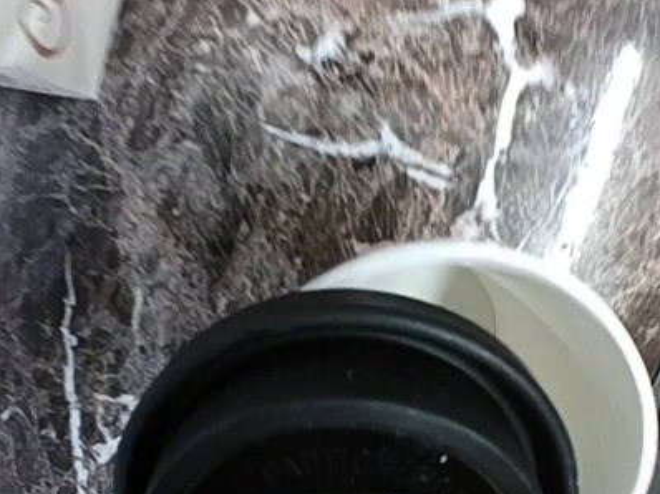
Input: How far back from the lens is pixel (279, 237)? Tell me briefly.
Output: About 8 in from the camera.
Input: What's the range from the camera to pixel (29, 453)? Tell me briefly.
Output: Close to 9 in.
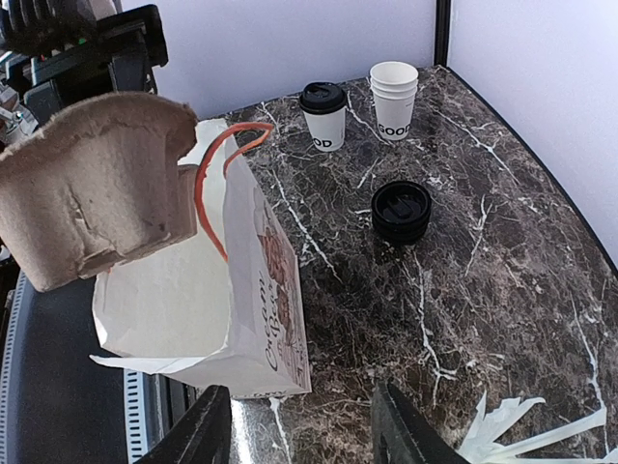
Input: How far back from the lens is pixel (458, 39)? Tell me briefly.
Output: About 28 in from the camera.
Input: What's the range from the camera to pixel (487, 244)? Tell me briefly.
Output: Close to 19 in.
